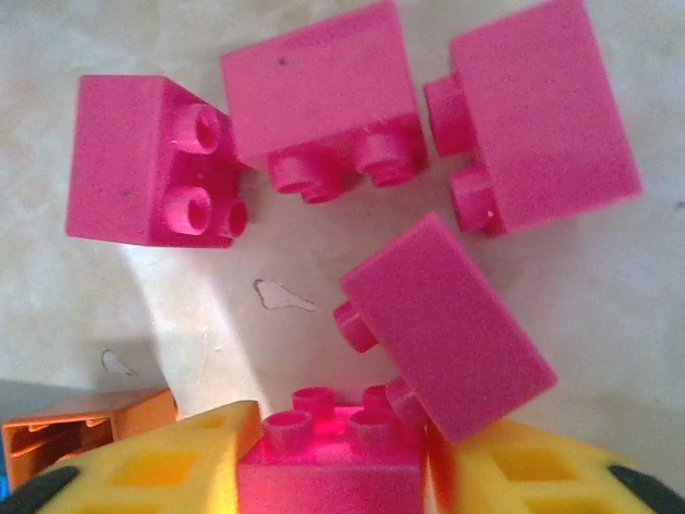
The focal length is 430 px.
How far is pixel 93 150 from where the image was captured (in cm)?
8.1

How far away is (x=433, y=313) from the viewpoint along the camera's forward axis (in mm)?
66

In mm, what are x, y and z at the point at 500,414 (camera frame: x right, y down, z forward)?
(24, 23, 63)

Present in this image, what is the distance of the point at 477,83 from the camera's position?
0.210 ft

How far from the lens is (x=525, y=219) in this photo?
0.063 m

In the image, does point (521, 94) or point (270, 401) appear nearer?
point (521, 94)

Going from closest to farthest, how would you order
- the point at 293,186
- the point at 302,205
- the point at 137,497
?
the point at 137,497 < the point at 293,186 < the point at 302,205

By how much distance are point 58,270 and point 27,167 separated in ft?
0.106

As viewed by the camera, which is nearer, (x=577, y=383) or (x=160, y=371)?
(x=577, y=383)

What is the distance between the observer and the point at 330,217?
0.336ft

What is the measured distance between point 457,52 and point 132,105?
0.192 feet

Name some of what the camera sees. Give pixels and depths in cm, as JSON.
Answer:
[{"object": "pink lego", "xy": [326, 437], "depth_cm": 8.0}]

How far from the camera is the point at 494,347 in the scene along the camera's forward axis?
64mm

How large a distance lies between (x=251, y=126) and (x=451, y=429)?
5.9cm

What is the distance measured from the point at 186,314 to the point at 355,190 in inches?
2.15

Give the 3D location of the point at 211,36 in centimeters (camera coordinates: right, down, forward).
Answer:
(-3.4, -5.7, 11.0)

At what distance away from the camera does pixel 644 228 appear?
3.39 inches

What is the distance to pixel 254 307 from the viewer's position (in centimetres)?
10.7
